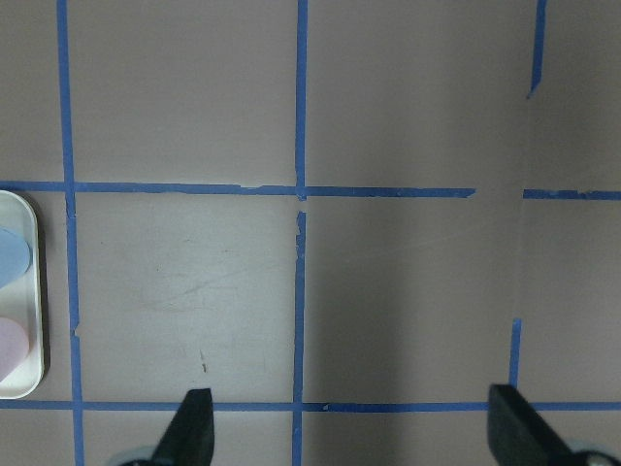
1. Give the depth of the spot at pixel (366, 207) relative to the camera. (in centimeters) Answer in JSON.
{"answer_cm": 47.7}
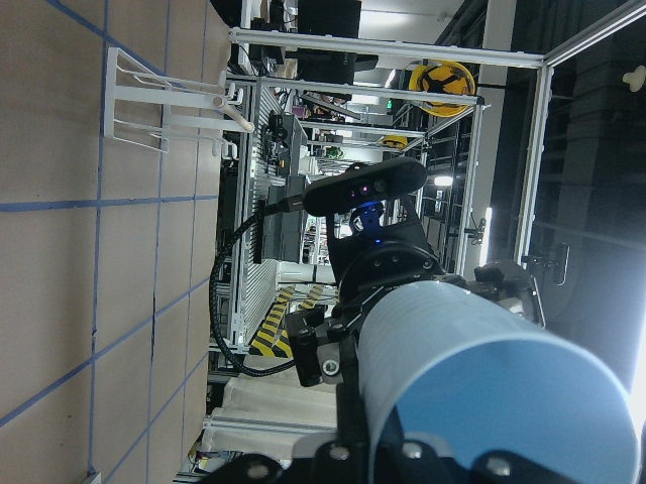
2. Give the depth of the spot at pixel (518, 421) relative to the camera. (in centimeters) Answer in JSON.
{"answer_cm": 17.3}
